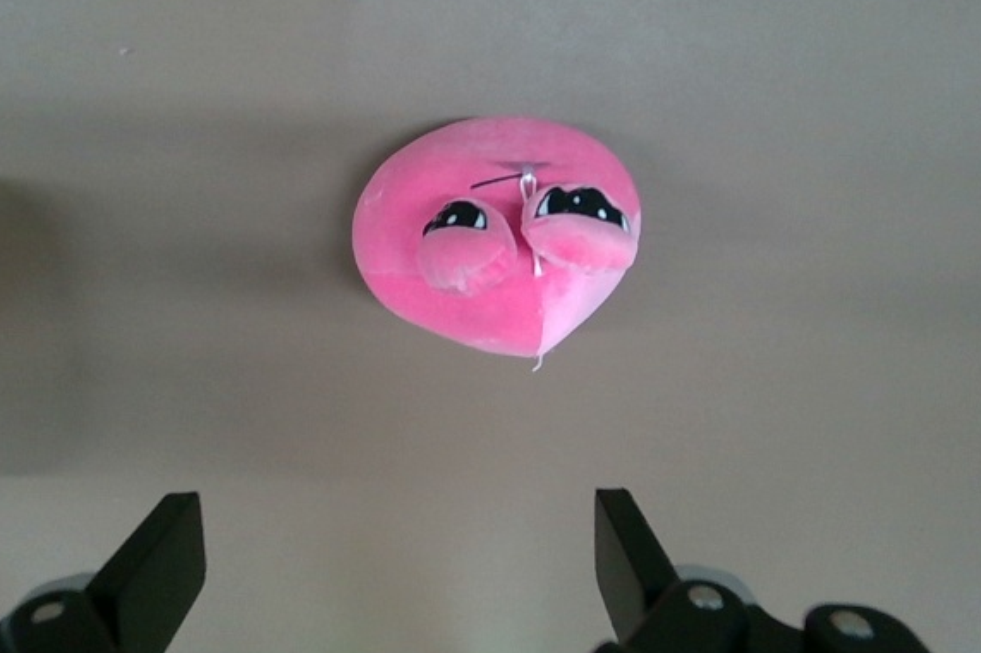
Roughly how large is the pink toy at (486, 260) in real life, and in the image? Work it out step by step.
Real size ~ 14.6 cm
Edges: (460, 340), (533, 118)
Size in pixels = sqrt((533 - 460)**2 + (340 - 118)**2) = 234 px
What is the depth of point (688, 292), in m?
0.527
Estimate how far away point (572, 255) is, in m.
0.322
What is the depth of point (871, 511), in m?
0.590
